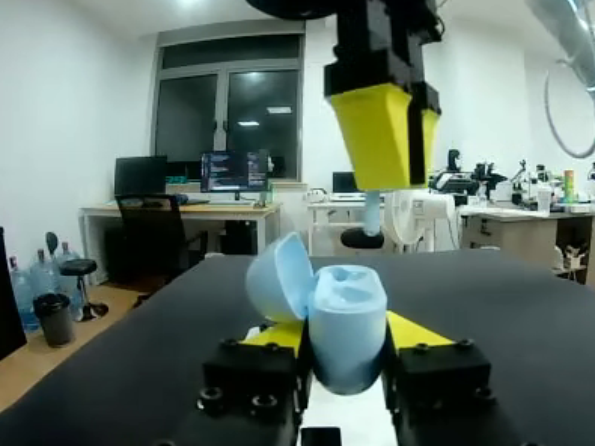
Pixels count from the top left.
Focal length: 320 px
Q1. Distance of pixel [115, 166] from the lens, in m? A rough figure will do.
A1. 2.45

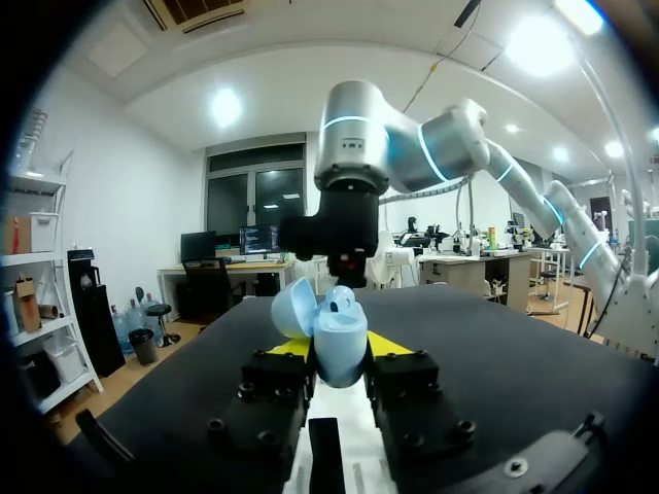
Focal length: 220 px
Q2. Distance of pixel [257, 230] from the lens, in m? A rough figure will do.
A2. 2.37

